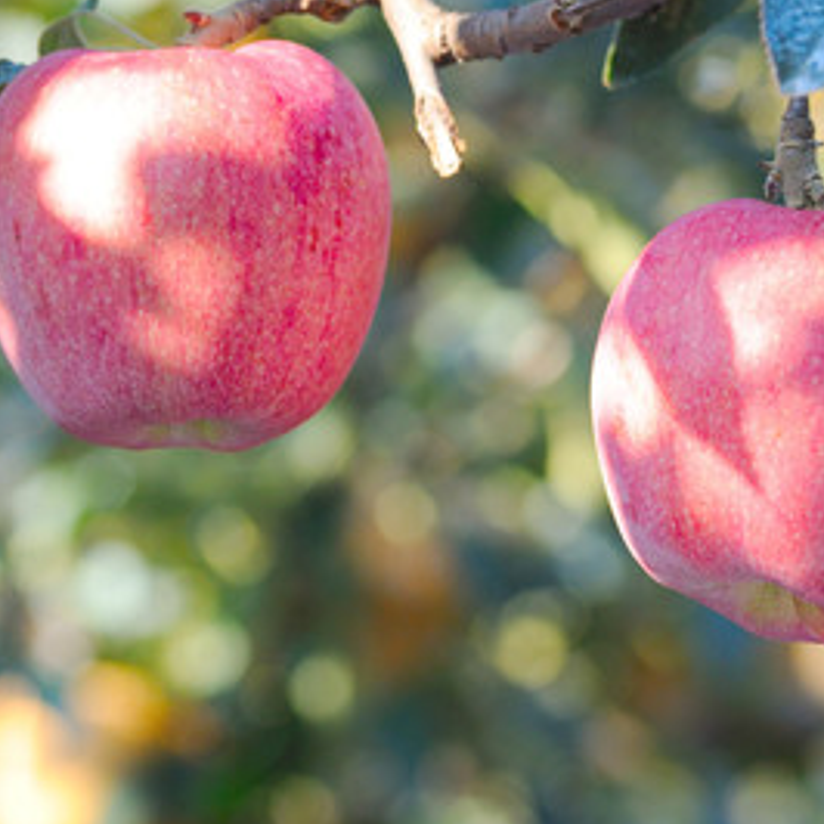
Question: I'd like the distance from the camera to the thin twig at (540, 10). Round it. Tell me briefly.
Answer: Close to 48 centimetres.

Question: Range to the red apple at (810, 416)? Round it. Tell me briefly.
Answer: It's 48 centimetres away.

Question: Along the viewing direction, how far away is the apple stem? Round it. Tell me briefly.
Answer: Close to 51 centimetres.

